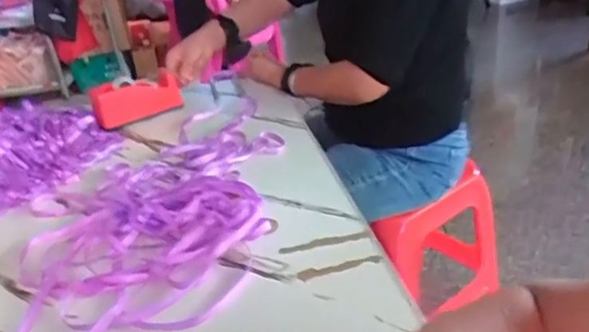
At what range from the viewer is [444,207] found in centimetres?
112.3

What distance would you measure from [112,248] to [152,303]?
107 millimetres

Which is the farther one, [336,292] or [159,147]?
[159,147]

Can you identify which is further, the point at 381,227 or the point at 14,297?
the point at 381,227

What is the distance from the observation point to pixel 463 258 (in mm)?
1446

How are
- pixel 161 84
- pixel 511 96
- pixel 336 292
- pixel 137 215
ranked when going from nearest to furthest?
pixel 336 292
pixel 137 215
pixel 161 84
pixel 511 96

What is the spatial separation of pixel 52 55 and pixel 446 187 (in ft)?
7.312

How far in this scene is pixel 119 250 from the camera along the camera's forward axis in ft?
2.068

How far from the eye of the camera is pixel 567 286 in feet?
1.144

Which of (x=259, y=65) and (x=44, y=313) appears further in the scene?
(x=259, y=65)

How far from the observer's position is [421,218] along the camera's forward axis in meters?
1.123

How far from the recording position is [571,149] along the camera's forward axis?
227.6 cm

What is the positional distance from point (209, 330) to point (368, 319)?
154 mm

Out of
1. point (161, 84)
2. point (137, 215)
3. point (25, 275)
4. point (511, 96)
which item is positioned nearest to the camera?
point (25, 275)

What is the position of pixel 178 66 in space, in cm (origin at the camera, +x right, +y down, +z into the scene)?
(-22.3, -19.1, 106.6)

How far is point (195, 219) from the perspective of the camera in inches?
26.05

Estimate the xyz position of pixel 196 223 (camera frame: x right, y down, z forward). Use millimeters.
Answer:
(-117, 68, 663)

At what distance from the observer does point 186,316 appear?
54.9 cm

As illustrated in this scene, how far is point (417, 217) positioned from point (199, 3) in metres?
2.029

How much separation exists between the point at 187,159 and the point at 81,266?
27.1 cm

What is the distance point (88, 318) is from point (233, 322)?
0.143 metres

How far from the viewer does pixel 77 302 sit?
56.7 centimetres

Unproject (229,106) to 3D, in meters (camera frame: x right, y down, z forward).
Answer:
(-0.129, -0.118, 1.101)
